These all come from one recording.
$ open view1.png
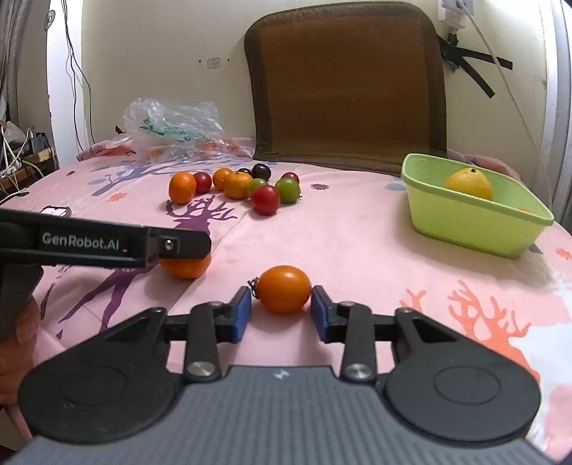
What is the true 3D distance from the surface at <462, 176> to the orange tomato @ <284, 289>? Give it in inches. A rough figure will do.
Around 9 in.
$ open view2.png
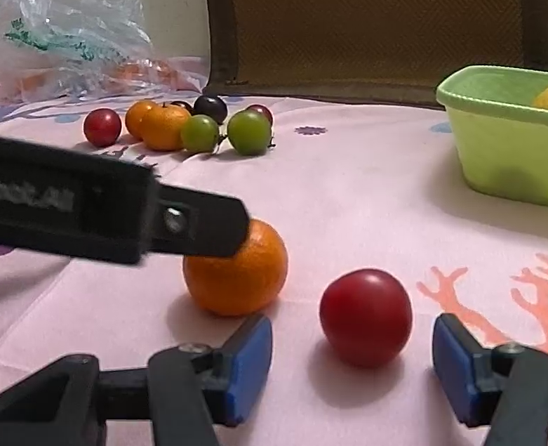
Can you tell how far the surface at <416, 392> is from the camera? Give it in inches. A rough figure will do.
Somewhere near 6 in.
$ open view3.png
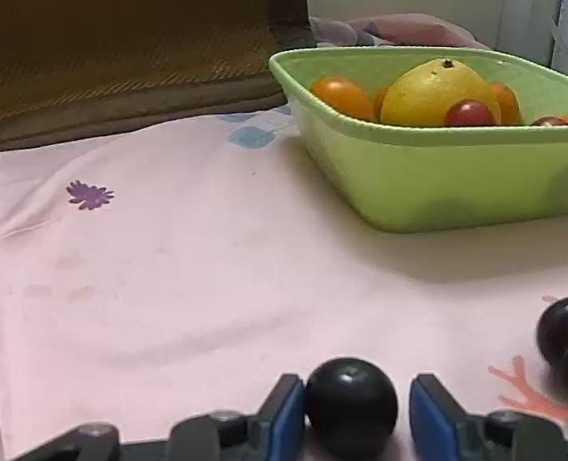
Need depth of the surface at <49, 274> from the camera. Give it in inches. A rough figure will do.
That's 9 in.
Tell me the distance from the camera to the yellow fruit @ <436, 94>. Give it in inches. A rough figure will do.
11 in.
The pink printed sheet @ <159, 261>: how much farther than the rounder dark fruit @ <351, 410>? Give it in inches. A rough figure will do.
4 in.
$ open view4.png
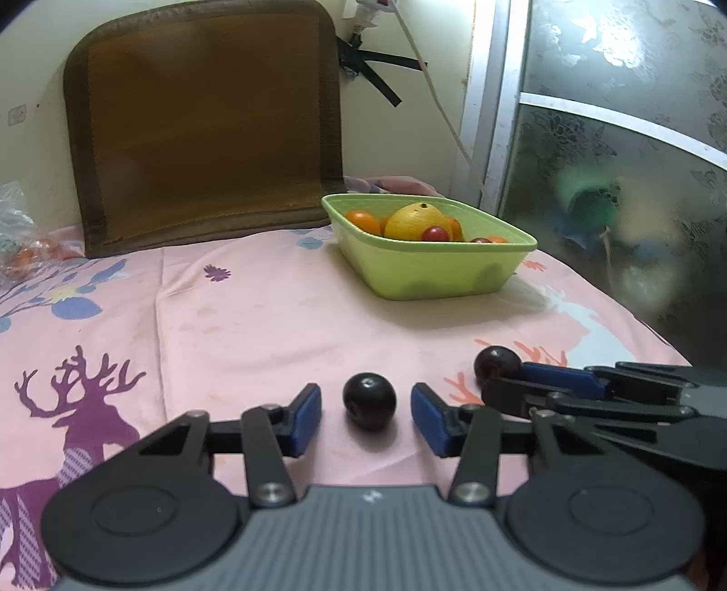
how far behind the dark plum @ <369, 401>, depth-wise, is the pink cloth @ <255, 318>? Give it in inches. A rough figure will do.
3 in behind.
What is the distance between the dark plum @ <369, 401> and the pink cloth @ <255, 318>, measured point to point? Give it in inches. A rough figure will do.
About 5 in apart.
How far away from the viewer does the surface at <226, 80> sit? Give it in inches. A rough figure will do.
The depth is 13 in.
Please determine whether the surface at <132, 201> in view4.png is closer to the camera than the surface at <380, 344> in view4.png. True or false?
False
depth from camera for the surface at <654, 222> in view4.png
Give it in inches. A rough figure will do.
I'd say 14 in.
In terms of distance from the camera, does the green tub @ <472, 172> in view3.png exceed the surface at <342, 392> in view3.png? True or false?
True
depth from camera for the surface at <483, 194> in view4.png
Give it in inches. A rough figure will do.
It's 25 in away.
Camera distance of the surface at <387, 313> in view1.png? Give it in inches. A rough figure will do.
The surface at <387, 313> in view1.png sits about 6 in away.
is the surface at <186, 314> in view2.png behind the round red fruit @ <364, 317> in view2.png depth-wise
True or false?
True
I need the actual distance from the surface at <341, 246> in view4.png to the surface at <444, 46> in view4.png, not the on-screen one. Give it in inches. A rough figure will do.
Around 19 in.
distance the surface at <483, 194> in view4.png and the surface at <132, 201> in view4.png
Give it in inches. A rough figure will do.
That's roughly 24 in.
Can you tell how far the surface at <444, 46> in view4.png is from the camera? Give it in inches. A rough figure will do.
About 18 in.
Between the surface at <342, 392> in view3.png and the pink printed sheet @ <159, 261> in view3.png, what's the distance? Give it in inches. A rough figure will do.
Close to 5 in.
